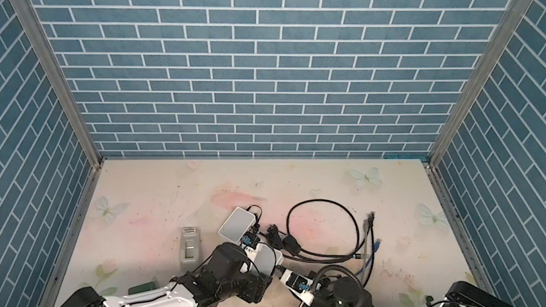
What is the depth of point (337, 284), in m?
0.701
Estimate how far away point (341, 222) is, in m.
1.078
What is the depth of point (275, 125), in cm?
117.7
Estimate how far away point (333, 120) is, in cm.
115.7
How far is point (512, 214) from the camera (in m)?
0.903
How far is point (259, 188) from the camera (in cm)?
116.4
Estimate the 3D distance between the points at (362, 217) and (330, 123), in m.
0.324
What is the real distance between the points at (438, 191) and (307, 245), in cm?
52.6
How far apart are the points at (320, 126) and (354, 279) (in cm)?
68.9
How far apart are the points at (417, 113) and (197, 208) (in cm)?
77.1
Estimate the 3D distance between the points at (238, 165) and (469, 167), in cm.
72.9
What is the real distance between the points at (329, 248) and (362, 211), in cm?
17.8
